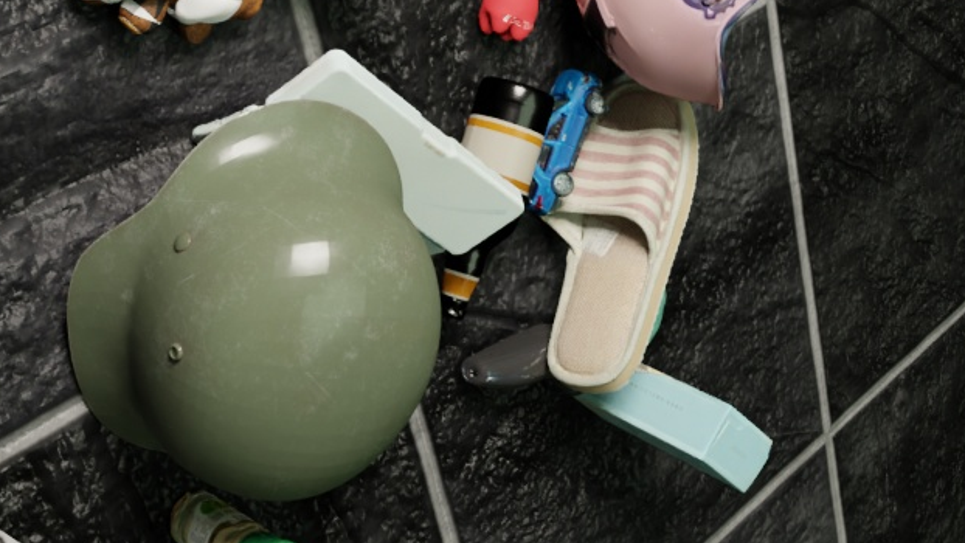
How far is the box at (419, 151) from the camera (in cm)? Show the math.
Edge pixels: (296, 74), (495, 233)
Physical size ≈ 16.9 cm
Apparent size = √((495 - 296)² + (233 - 74)²) = 255 px
Focal length ≈ 1420 px
Distance = focal length × physical size / apparent size = 1420 × 16.9 / 255 = 94.1 cm
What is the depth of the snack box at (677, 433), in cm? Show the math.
Edge pixels: (579, 393), (753, 483)
Physical size ≈ 16.1 cm
Apparent size = √((753 - 579)² + (483 - 393)²) = 196 px
Distance = focal length × physical size / apparent size = 1420 × 16.1 / 196 = 116.6 cm
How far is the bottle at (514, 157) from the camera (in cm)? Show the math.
Edge pixels: (520, 81), (449, 316)
Physical size ≈ 18.4 cm
Apparent size = √((520 - 449)² + (316 - 81)²) = 245 px
Distance = focal length × physical size / apparent size = 1420 × 18.4 / 245 = 106.6 cm
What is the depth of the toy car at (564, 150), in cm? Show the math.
Edge pixels: (575, 69), (544, 215)
Physical size ≈ 11.8 cm
Apparent size = √((575 - 544)² + (215 - 69)²) = 149 px
Distance = focal length × physical size / apparent size = 1420 × 11.8 / 149 = 112.5 cm
